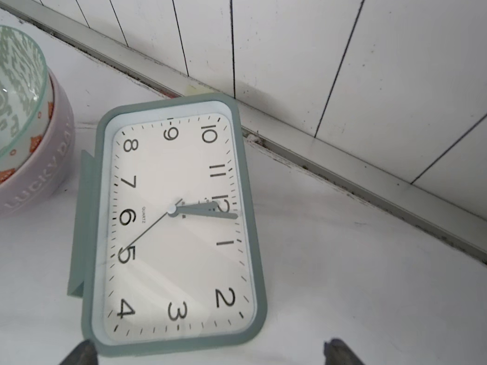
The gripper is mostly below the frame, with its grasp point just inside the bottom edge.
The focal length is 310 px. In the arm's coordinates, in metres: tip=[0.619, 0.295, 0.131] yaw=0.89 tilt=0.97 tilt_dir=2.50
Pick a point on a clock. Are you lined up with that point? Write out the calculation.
Clock: at (165, 253)
Where the gripper would land if it went straight down: (224, 358)
Gap right in the image ≈ -0.032 m
Gap up in the image ≈ 0.050 m
Image right, in the arm's axes = (cos(yaw), sin(yaw)) = (cos(0.89), sin(0.89)) = (0.629, 0.777)
Image up, in the arm's axes = (-sin(yaw), cos(yaw)) = (-0.777, 0.629)
Move = gap right · image right + gap up · image up = -0.032 · (0.629, 0.777) + 0.050 · (-0.777, 0.629) = (-0.059, 0.007) m
Goal = tip + move = (0.619, 0.295) + (-0.059, 0.007) = (0.560, 0.302) m
Length of the move = √((-0.059)² + 0.007²) = 0.059 m
Lined up (within 0.02 m)? 0.059 ≥ 0.02, so no
